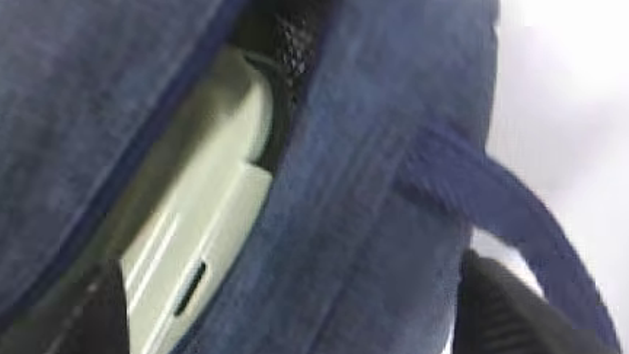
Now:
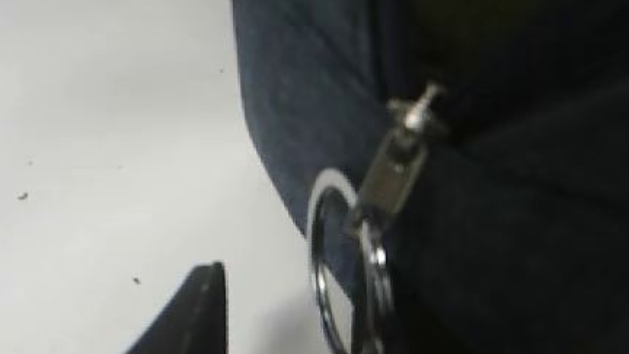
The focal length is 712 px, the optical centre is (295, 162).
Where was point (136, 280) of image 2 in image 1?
out of view
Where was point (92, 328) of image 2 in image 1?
out of view
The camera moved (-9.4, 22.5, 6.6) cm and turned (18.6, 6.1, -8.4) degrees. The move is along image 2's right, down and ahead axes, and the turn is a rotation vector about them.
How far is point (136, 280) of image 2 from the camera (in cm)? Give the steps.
Match in image 1: out of view, so can't triangulate
Depth ~ 17.3 cm
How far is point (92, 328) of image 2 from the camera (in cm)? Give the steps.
Match in image 1: out of view, so can't triangulate
Depth ~ 16.6 cm
